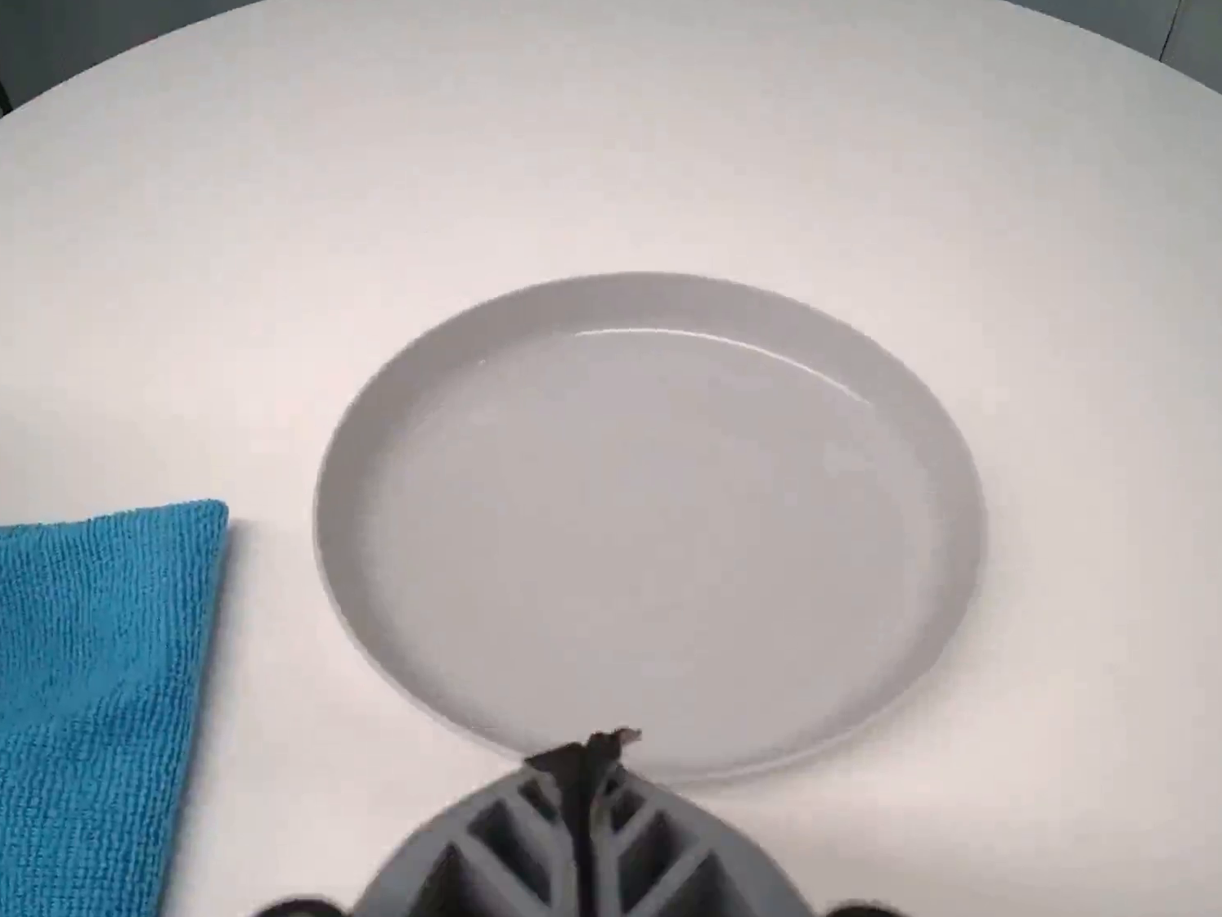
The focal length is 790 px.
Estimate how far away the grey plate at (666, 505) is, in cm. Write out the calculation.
Actual size: about 19.0 cm
Edge pixels: (323, 466), (974, 577)
Size in the image = sqrt((974 - 323)^2 + (577 - 466)^2) = 660 px
Depth = focal length * actual size / size in the image = 790 * 19.0 / 660 = 22.7 cm
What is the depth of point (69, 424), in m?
0.272
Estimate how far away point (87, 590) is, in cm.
20.7
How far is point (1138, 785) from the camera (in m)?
0.182
